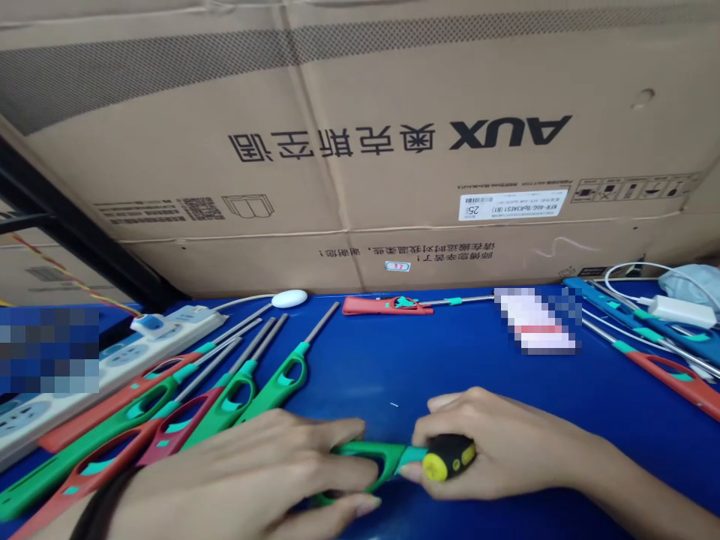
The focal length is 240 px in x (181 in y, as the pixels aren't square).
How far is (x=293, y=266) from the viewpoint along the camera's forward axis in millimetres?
457

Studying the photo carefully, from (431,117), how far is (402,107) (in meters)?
0.033

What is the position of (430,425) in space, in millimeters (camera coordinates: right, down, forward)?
(53, 152, 170)

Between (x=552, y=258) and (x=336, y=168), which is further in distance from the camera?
(x=552, y=258)

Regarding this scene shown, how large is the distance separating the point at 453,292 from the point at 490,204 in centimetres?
21.8

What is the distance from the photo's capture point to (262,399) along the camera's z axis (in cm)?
30.0

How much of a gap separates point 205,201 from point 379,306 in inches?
12.41

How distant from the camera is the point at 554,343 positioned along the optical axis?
0.927 feet

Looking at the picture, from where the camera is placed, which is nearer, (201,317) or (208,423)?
(208,423)

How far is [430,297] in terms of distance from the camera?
0.422 m

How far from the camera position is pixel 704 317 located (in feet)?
0.833

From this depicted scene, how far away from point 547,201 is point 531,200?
2.5cm

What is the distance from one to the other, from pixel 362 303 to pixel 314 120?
0.327 m

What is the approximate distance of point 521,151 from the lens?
253 millimetres

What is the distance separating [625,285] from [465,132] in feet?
1.646

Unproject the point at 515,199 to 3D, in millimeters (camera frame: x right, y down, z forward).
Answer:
(214, -129, 294)

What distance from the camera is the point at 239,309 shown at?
0.500 meters

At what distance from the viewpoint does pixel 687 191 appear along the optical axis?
0.250 meters

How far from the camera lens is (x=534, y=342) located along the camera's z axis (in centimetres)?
30.1

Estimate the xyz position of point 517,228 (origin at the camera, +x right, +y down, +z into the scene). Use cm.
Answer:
(24.2, -8.3, 32.6)
